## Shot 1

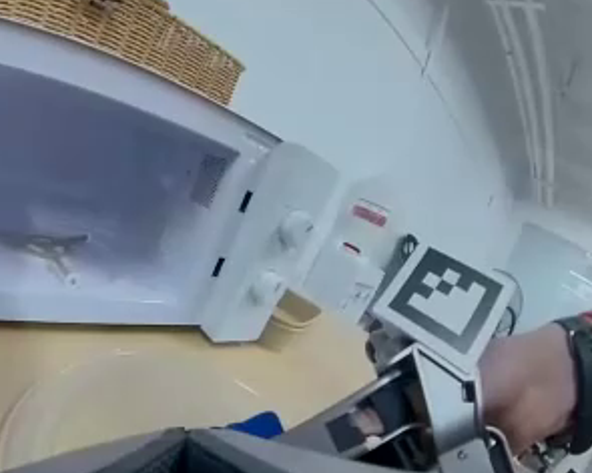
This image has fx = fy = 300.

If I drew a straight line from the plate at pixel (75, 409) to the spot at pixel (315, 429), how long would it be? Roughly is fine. 173 millimeters.
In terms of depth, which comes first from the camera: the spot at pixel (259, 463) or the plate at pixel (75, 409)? The spot at pixel (259, 463).
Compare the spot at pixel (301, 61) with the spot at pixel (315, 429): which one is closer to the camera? The spot at pixel (315, 429).
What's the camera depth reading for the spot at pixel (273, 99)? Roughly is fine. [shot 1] 1328 millimeters.
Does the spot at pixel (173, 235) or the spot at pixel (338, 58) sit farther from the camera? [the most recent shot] The spot at pixel (338, 58).
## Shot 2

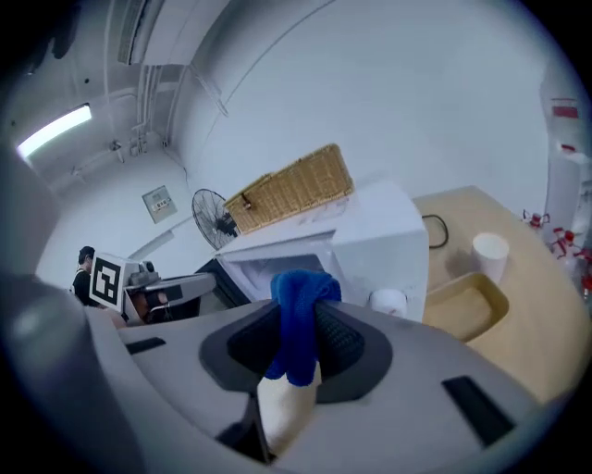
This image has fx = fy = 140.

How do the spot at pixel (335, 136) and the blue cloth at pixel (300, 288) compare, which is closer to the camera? The blue cloth at pixel (300, 288).
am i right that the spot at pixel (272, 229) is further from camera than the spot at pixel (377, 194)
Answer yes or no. Yes.
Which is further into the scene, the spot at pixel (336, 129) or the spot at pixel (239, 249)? The spot at pixel (336, 129).
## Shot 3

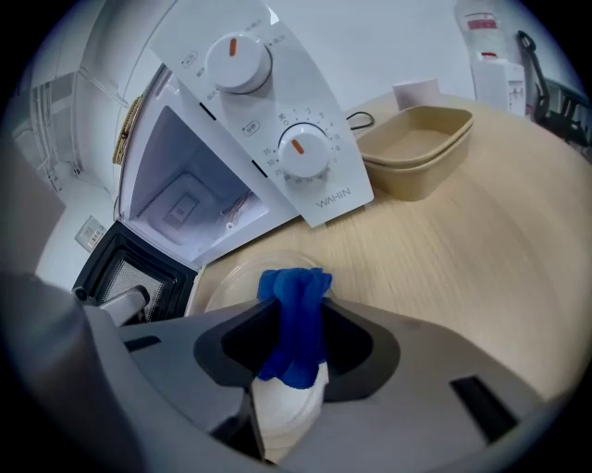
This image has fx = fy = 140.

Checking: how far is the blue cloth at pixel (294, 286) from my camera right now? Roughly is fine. 91 millimeters.
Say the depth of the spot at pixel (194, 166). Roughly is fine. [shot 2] 1899 millimeters.
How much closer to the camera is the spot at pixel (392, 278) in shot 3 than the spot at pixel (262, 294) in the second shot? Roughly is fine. 315 millimeters.
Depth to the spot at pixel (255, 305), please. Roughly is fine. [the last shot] 84 millimeters.
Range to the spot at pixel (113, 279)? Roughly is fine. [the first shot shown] 300 millimeters.
